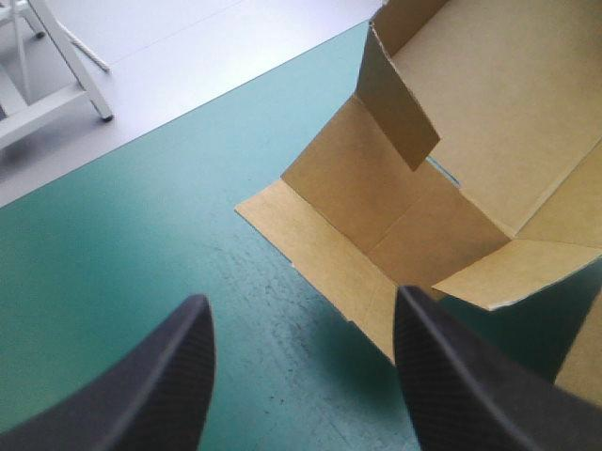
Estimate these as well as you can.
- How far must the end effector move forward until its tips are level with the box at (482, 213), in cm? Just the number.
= 27.9
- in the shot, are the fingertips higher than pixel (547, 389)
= yes
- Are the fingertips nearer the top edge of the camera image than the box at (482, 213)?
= no
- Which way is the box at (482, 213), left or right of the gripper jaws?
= right
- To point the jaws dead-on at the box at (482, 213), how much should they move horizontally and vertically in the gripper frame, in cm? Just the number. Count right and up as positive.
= 16.3, -8.3
